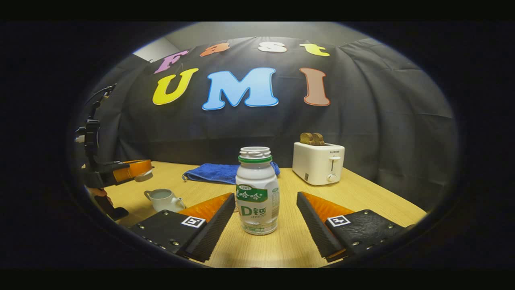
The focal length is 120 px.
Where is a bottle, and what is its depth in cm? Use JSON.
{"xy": [256, 178], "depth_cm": 14.4}
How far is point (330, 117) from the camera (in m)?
0.477
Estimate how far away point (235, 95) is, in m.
0.493
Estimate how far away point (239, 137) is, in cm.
54.4
